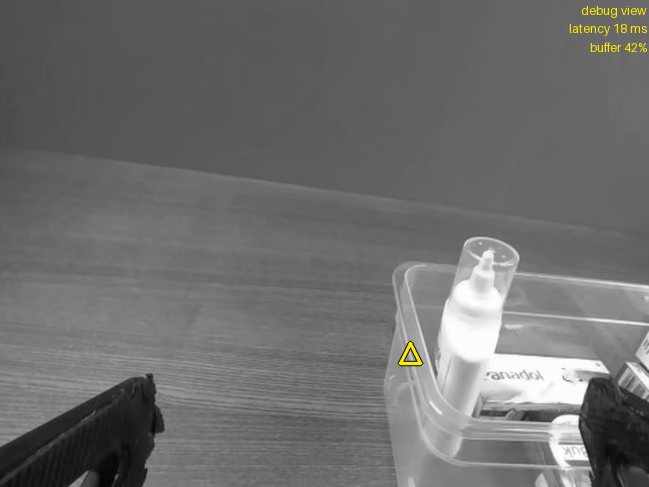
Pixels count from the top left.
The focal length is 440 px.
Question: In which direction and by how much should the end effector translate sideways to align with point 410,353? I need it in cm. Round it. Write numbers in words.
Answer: Right by two centimetres.

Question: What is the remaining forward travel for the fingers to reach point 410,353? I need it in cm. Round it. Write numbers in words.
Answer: Eleven centimetres.

